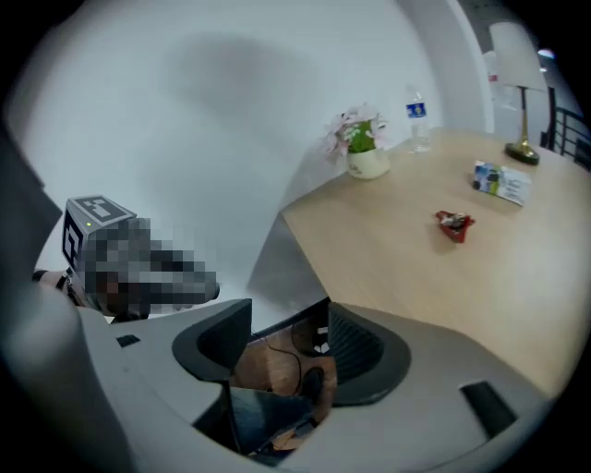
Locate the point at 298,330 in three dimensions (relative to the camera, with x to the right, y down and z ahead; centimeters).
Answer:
(3.6, 64.4, 82.1)

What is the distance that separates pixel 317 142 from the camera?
1.318 feet

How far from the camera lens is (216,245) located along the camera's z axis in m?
0.48

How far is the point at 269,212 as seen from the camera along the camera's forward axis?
47.6cm

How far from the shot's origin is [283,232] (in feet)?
1.73

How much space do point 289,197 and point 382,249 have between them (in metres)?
0.35

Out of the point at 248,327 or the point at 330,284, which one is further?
the point at 330,284

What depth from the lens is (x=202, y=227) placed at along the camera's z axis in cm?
43.9

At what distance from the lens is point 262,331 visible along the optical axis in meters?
0.83

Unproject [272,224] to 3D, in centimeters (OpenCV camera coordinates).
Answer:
(-7.4, -3.6, 49.9)

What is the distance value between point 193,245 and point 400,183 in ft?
2.22

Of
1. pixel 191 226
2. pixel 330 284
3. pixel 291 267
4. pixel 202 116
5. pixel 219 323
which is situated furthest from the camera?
pixel 291 267

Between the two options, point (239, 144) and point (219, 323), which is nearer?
point (219, 323)

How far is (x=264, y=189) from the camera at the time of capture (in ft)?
1.43

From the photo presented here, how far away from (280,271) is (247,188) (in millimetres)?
378

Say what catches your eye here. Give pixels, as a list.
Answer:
- crumpled red wrapper (452, 224)
- small blue-and-white carton (500, 182)

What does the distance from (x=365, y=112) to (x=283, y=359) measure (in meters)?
1.20

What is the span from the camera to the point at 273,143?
1.233ft
